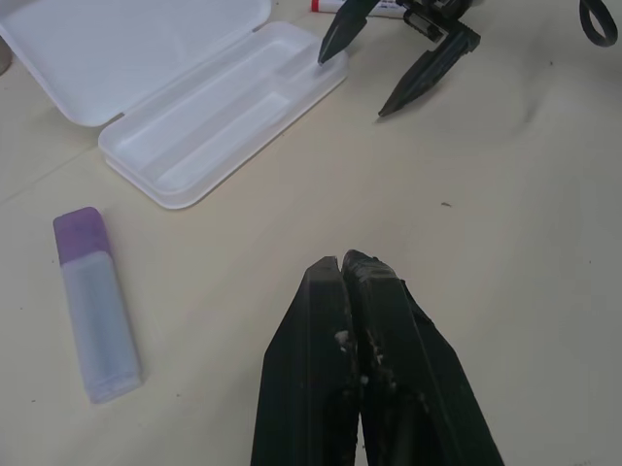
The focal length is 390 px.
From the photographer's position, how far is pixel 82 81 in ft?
0.84

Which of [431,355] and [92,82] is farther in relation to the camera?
[92,82]

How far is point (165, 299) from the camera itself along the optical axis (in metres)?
0.22

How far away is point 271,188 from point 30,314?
158 millimetres

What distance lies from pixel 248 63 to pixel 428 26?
0.15 metres

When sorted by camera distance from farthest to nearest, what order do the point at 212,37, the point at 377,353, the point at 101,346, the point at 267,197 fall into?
the point at 212,37 → the point at 267,197 → the point at 101,346 → the point at 377,353

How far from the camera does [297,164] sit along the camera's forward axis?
10.63 inches

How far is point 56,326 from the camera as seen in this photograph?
209 millimetres

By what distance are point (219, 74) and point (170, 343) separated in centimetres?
22.6

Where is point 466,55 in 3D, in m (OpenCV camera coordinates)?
(0.137, -0.158, 0.332)

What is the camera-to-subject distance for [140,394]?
0.19 metres

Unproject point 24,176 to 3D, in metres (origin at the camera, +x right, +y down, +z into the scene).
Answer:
(-0.199, -0.042, 0.266)

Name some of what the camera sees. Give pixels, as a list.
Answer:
- red marker (330, 5)

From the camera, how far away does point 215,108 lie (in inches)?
11.82

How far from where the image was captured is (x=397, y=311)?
6.9 cm

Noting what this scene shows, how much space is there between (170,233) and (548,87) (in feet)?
1.03

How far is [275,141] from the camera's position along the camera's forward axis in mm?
282
